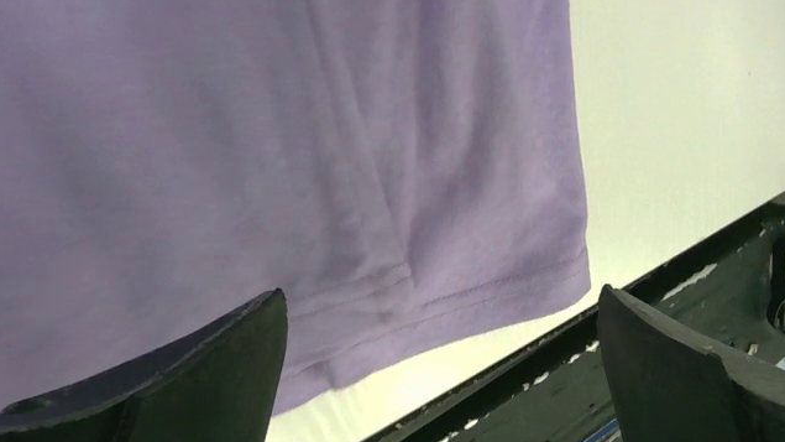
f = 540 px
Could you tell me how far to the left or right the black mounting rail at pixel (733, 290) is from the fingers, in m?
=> right: 0.175 m
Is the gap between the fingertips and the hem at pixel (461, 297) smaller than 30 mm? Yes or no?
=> no
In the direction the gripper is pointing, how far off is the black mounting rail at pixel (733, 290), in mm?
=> 100 mm
